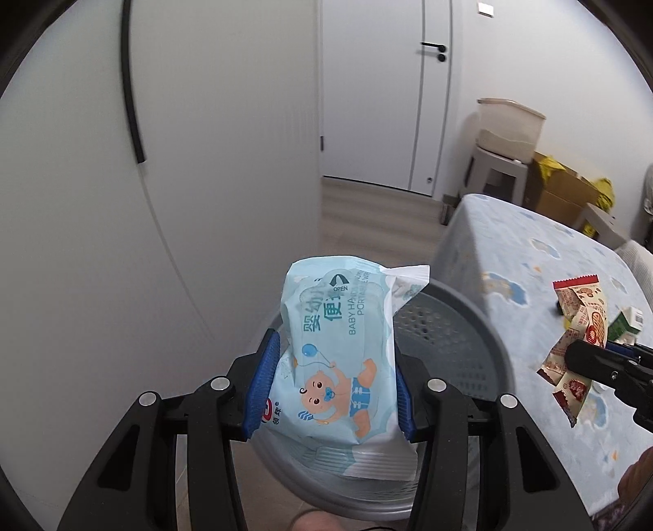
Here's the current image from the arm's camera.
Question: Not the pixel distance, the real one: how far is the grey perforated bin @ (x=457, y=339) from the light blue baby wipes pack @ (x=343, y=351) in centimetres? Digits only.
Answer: 24.0

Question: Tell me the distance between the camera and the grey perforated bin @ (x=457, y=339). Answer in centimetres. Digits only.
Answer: 27.1

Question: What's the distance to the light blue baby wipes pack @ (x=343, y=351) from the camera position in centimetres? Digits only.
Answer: 9.1

